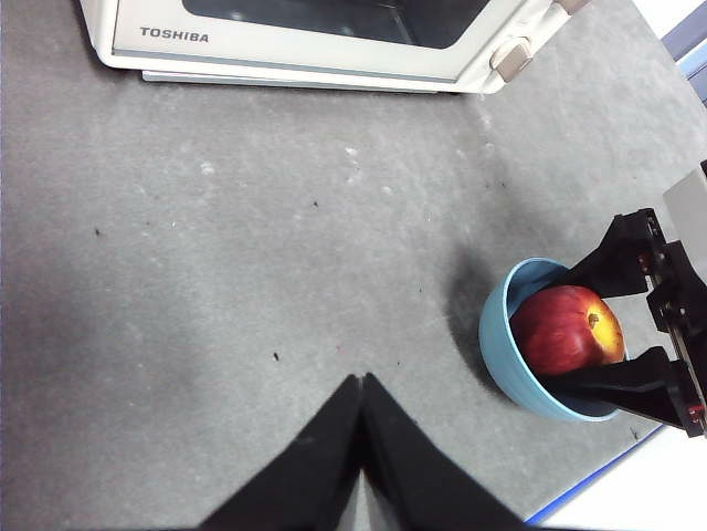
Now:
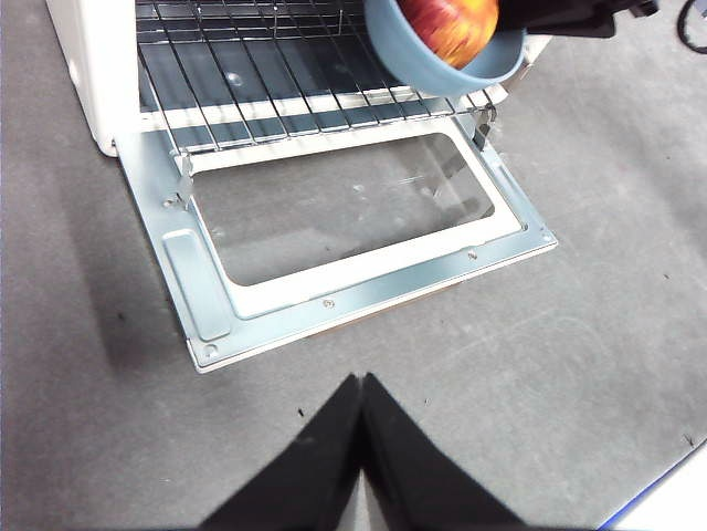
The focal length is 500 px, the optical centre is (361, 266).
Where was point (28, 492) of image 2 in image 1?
out of view
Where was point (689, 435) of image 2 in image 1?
[635, 429]
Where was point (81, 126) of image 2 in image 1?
[75, 34]
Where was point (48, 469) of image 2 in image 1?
[1, 376]
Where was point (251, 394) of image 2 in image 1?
[227, 331]
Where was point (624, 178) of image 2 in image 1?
[595, 188]
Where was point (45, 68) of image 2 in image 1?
out of view
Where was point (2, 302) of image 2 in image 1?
out of view
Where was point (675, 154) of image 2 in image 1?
[640, 175]
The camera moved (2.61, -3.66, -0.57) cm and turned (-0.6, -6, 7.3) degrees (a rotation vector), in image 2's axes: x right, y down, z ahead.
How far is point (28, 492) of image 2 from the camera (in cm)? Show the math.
In image 1: out of view, so can't triangulate
Depth: about 25.5 cm
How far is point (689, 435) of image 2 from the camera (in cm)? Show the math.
In image 1: (635, 429)
Lens distortion: small
With the camera's turn undone = (635, 429) rotated by (0.6, 6, -7.3) degrees = (726, 392)
Shift in y = 392 - 435 = -43 px
Pixels from centre = 392 - 266 = 126 px
Depth = (focal length * move down - pixels from centre * move ahead) / shift = (500 * (-3.66) - 126 * (-0.57)) / (-43) = (-1830 - (-71.82)) / (-43) = -1758.18 / (-43) = 40.9 cm
